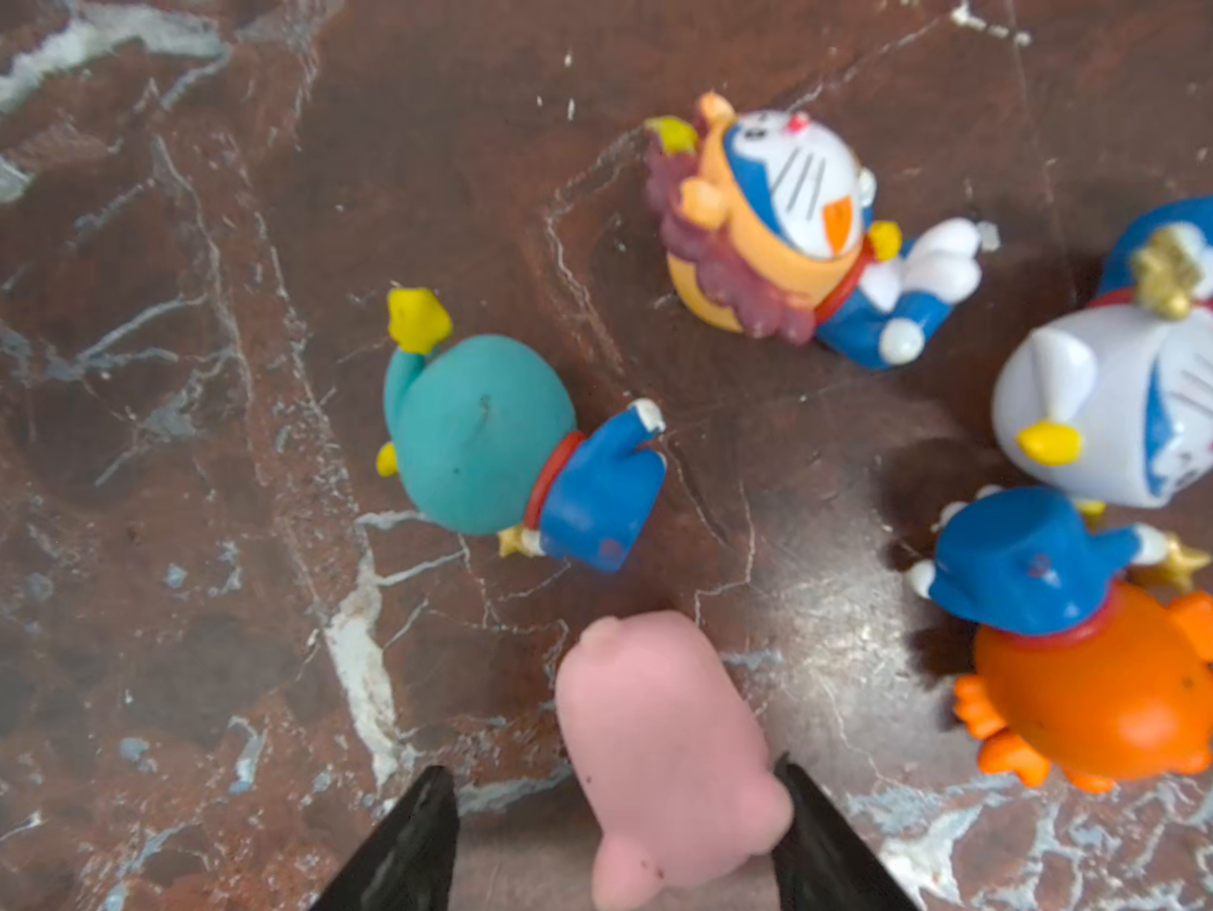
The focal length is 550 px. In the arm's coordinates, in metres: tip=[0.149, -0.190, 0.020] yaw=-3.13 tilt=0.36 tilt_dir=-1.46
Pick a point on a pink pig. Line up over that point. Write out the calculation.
Pink pig: pixel (661, 735)
Going straight down, the gripper lands at: (606, 801)
Offset right in the image ~ 0.009 m
Offset up in the image ~ 0.016 m
Image right, in the arm's axes = (cos(yaw), sin(yaw)) = (cos(-3.13), sin(-3.13)) = (-1.000, -0.012)
Image up, in the arm's axes = (-sin(yaw), cos(yaw)) = (0.012, -1.000)
Move = offset right * image right + offset up * image up = 0.009 * (-1.000, -0.012) + 0.016 * (0.012, -1.000) = (-0.009, -0.016) m
New position = tip + move = (0.149, -0.190) + (-0.009, -0.016) = (0.140, -0.206) m
Length of the move = sqrt((-0.009)**2 + (-0.016)**2) = 0.018 m
Already lined up (within 0.02 m)? 0.018 < 0.02, so yes
